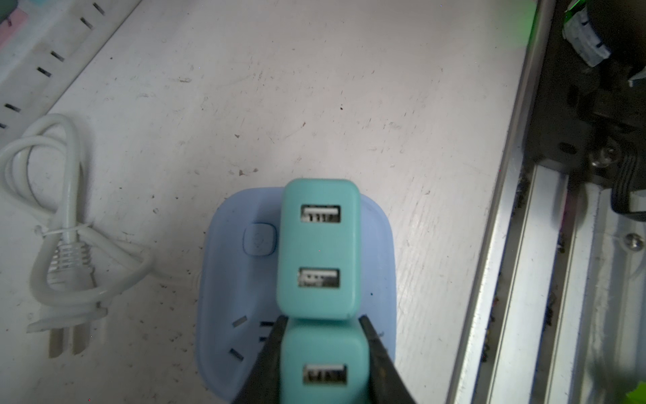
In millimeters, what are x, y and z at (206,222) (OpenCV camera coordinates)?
(-75, 15, 149)

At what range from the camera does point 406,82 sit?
162 mm

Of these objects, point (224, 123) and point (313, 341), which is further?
point (224, 123)

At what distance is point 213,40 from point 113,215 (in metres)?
0.137

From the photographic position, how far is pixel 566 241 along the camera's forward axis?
0.469ft

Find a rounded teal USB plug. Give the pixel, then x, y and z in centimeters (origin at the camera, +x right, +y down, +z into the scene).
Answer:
[325,380], at (0.1, 4.9, 6.5)

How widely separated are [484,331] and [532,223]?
0.071 m

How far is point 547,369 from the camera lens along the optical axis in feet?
0.431

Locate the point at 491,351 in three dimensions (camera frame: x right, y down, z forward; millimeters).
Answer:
(100, 85, 133)

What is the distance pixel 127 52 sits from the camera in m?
0.172

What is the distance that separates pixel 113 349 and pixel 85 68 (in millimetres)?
187

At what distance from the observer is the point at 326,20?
0.566 ft

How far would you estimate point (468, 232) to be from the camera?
0.144m

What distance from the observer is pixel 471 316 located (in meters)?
0.137

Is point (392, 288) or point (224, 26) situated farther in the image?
point (224, 26)

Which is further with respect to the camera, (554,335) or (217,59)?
(217,59)

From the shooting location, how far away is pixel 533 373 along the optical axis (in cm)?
13.1

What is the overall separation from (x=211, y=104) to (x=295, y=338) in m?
0.157
